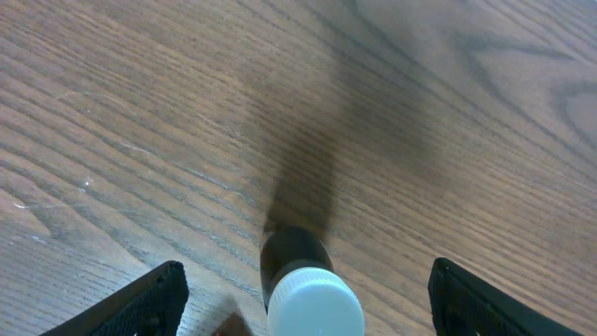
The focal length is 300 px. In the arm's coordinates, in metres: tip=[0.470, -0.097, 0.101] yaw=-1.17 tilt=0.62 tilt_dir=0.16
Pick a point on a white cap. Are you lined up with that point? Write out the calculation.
White cap: pixel (315, 303)
Where the gripper would land if it went straight down: (297, 275)
Error right in the image ≈ 0.005 m
Error up in the image ≈ -0.008 m
Image right, in the arm's axes = (cos(yaw), sin(yaw)) = (cos(-1.17), sin(-1.17)) = (0.390, -0.921)
Image up, in the arm's axes = (-sin(yaw), cos(yaw)) = (0.921, 0.390)
Move = error right × image right + error up × image up = 0.005 × (0.390, -0.921) + (-0.008) × (0.921, 0.390) = (-0.005, -0.008) m
Target = tip + move = (0.470, -0.097) + (-0.005, -0.008) = (0.465, -0.105) m
Distance to move = √((-0.005)² + (-0.008)²) = 0.009 m
Lined up (within 0.02 m)? 0.009 < 0.02, so yes
